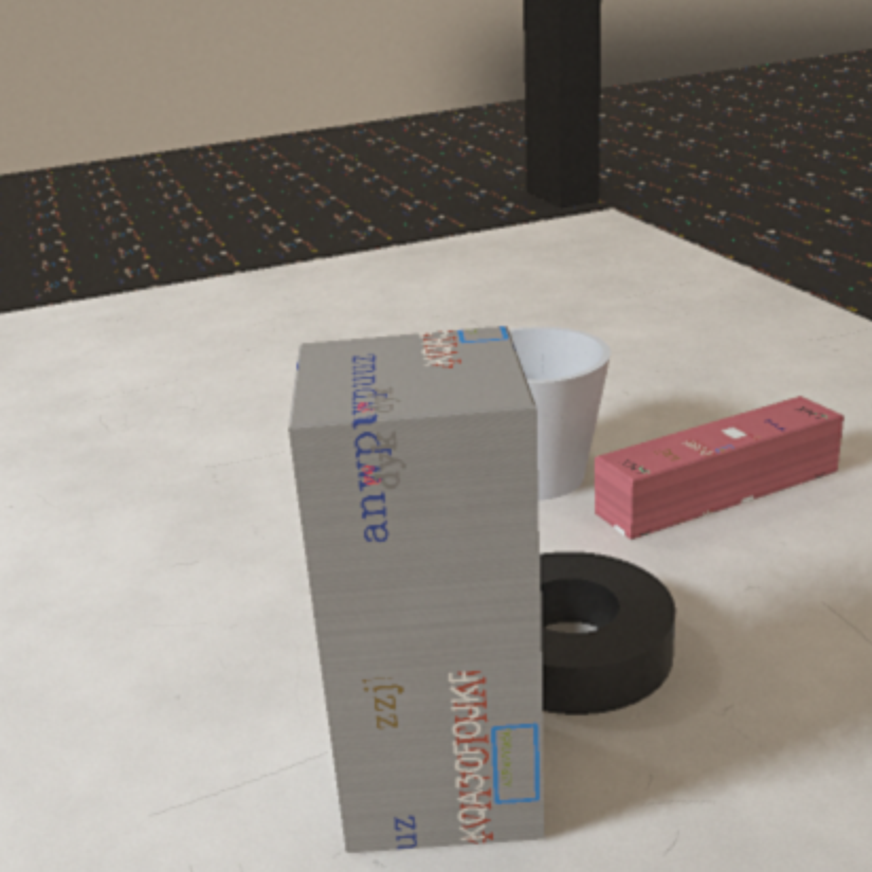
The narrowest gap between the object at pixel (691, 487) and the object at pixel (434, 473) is 115 millimeters.
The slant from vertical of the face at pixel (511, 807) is 0°.
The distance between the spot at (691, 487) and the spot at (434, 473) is 220 millimeters.
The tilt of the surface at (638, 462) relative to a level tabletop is 0°.
